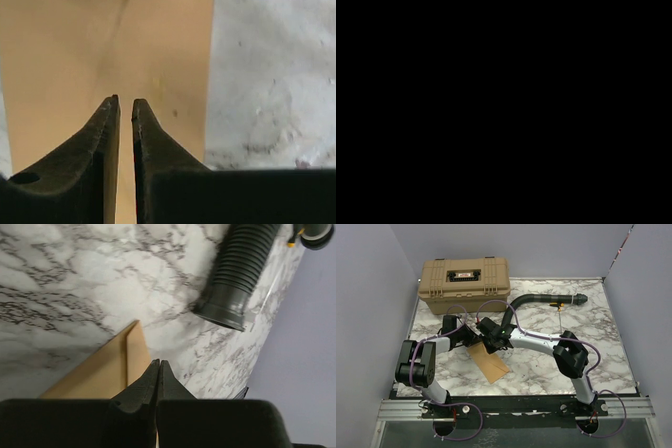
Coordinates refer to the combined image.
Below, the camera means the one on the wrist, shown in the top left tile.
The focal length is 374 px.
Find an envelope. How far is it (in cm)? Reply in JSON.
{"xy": [110, 19], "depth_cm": 18.1}
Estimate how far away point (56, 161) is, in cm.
8.5
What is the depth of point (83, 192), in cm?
7.8
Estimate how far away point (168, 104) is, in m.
0.191
